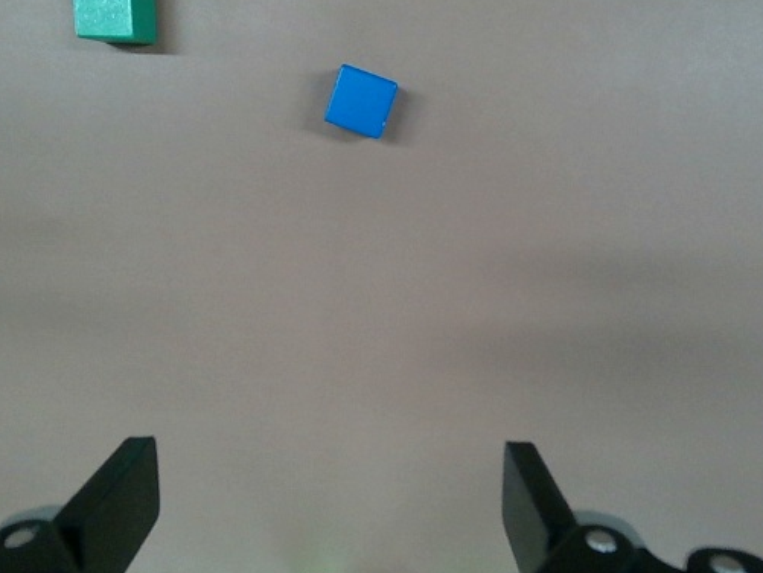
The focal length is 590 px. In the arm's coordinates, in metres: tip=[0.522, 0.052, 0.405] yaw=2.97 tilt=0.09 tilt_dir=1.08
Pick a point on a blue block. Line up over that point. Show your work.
Blue block: at (363, 95)
Going straight down, the gripper lands at: (372, 216)
Gap right in the picture ≈ -0.005 m
Gap up in the picture ≈ 0.111 m
Picture right, in the arm's axes = (cos(yaw), sin(yaw)) = (cos(2.97), sin(2.97)) = (-0.985, 0.171)
Picture up, in the arm's axes = (-sin(yaw), cos(yaw)) = (-0.171, -0.985)
Move = gap right * picture right + gap up * picture up = -0.005 * (-0.985, 0.171) + 0.111 * (-0.171, -0.985) = (-0.014, -0.110) m
Goal = tip + move = (0.522, 0.052) + (-0.014, -0.110) = (0.508, -0.058) m
Distance to move = sqrt((-0.014)^2 + (-0.110)^2) = 0.111 m
Lined up already (within 0.02 m)? 0.111 >= 0.02, so no
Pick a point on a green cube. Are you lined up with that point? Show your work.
Green cube: at (113, 3)
Going straight down, the gripper lands at: (372, 216)
Gap right in the picture ≈ -0.207 m
Gap up in the picture ≈ 0.186 m
Picture right, in the arm's axes = (cos(yaw), sin(yaw)) = (cos(2.97), sin(2.97)) = (-0.985, 0.171)
Picture up, in the arm's axes = (-sin(yaw), cos(yaw)) = (-0.171, -0.985)
Move = gap right * picture right + gap up * picture up = -0.207 * (-0.985, 0.171) + 0.186 * (-0.171, -0.985) = (0.172, -0.219) m
Goal = tip + move = (0.522, 0.052) + (0.172, -0.219) = (0.694, -0.167) m
Distance to move = sqrt(0.172^2 + (-0.219)^2) = 0.278 m
Lined up (within 0.02 m)? 0.278 >= 0.02, so no
